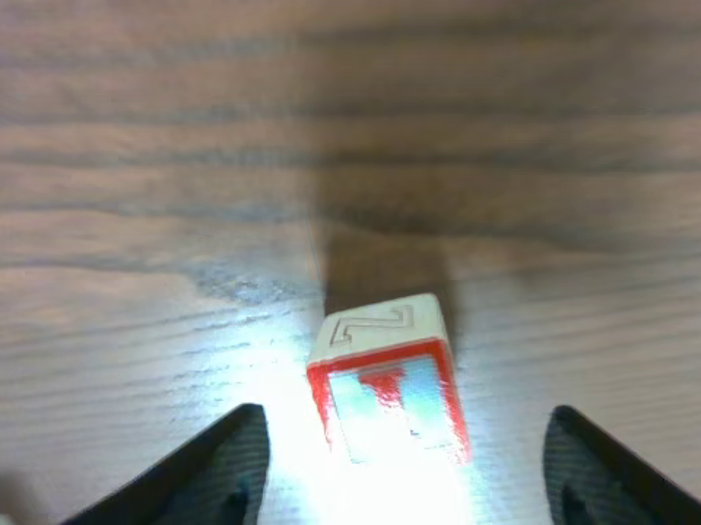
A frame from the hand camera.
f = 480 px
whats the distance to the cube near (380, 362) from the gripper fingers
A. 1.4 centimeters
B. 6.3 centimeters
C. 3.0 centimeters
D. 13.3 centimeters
A
